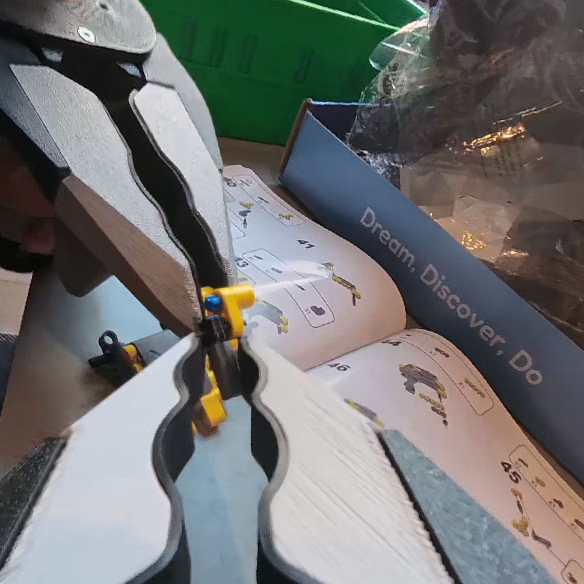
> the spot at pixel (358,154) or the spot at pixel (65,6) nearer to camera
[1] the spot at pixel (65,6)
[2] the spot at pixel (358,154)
[1] the spot at pixel (65,6)
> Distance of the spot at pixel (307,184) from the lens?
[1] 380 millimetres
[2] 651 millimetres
[1] 380 millimetres
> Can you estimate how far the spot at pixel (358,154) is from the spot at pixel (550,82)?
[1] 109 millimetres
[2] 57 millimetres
[1] 109 millimetres
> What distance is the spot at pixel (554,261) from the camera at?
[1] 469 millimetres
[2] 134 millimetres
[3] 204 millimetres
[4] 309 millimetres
[4] 309 millimetres
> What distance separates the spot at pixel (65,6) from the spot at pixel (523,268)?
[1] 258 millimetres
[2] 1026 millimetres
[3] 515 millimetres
[1] 258 millimetres
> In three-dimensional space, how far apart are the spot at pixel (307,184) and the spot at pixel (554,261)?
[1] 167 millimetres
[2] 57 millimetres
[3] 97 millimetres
[1] 167 millimetres
